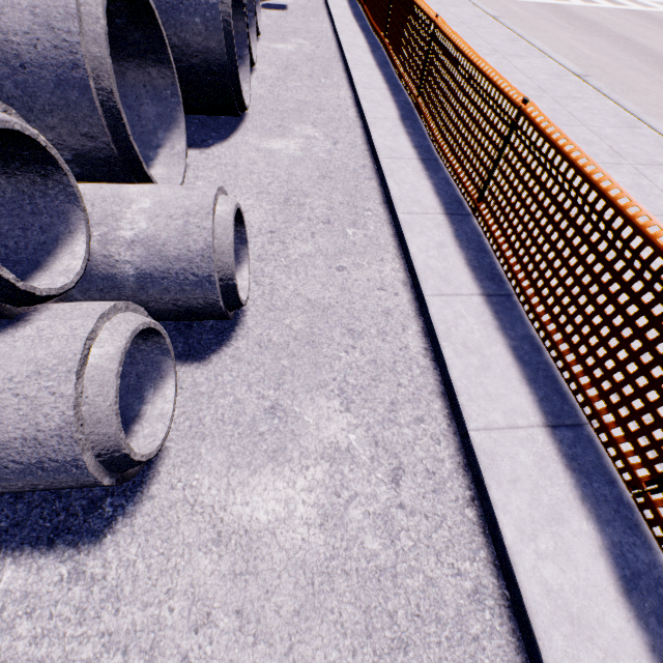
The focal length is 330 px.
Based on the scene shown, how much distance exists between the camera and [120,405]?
232 centimetres

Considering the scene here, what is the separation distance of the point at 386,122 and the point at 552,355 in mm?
4339

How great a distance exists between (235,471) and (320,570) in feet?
2.53

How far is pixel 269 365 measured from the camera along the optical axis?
2662mm

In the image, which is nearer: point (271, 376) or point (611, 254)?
point (271, 376)

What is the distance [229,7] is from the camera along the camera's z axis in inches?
158

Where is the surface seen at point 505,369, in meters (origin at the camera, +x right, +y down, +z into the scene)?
(1.37, 0.30, 2.61)

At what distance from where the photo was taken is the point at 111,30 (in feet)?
11.5

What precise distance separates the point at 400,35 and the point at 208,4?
13.8ft

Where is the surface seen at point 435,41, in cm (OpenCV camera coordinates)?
(151, -421, 482)

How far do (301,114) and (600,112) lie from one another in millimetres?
5410

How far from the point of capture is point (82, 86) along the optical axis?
2438 millimetres

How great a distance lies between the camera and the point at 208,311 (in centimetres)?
252

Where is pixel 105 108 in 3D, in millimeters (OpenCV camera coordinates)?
(-1760, -1736, 2578)

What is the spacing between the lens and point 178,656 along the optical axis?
1654 mm

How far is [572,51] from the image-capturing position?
30.9 feet

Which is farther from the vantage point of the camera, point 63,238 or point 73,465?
point 63,238

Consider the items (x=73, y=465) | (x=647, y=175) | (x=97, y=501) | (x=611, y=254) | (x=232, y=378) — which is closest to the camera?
(x=73, y=465)

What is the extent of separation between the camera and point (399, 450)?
2328 millimetres

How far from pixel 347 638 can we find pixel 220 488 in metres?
1.07

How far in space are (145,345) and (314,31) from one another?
995 cm

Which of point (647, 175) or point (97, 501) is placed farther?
point (647, 175)

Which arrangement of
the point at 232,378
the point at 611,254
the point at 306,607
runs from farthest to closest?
the point at 611,254 > the point at 232,378 > the point at 306,607
